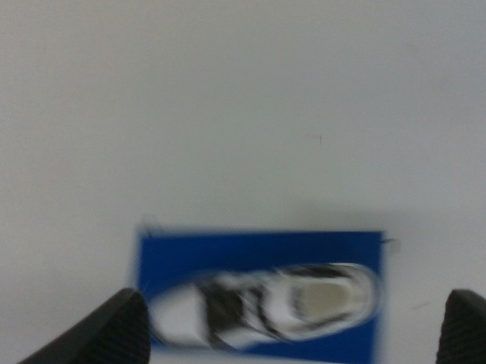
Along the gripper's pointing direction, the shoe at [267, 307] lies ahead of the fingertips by 17.2 centimetres.
